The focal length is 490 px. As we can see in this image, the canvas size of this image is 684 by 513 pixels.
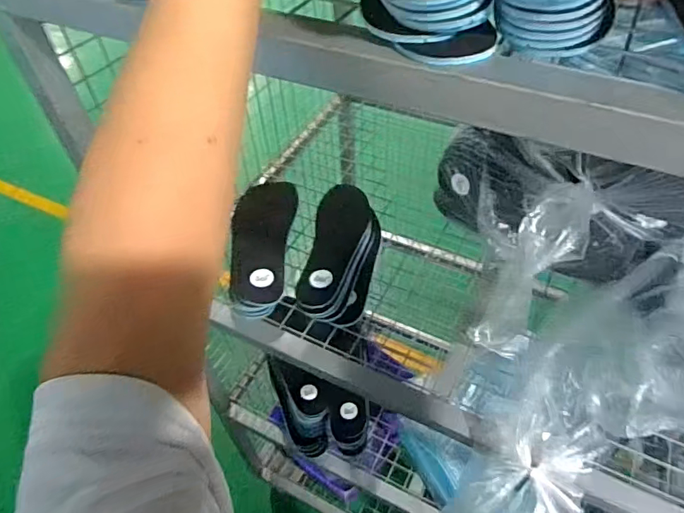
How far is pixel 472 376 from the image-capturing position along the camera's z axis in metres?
0.524

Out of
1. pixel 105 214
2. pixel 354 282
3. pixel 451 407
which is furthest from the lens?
pixel 354 282

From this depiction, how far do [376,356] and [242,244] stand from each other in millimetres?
239

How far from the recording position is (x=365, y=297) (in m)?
0.606

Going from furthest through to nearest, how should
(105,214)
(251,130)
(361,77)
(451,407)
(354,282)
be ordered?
(251,130)
(354,282)
(451,407)
(361,77)
(105,214)

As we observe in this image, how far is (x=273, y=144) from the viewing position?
77.6cm

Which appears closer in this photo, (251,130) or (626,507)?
(626,507)

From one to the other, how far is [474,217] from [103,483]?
1.636 feet

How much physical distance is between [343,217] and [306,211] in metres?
0.076

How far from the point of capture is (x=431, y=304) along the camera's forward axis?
596 mm

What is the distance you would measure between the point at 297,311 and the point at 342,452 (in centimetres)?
38.6

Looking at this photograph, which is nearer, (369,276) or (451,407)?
(451,407)

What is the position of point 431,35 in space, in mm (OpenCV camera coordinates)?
(43, -107, 235)

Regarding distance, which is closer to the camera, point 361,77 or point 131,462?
point 131,462

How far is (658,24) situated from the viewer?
0.261 metres

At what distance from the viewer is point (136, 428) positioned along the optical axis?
0.178 m

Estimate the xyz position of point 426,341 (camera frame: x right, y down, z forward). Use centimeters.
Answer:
(9.8, 9.8, 56.3)

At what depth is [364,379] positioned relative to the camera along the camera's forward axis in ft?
1.771

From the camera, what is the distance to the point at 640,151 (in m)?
0.219

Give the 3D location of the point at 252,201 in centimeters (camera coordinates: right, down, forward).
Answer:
(-12.5, -7.8, 68.2)

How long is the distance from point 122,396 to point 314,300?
40.7 centimetres

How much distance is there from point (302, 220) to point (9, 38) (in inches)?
15.64

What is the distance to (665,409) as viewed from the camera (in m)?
0.455
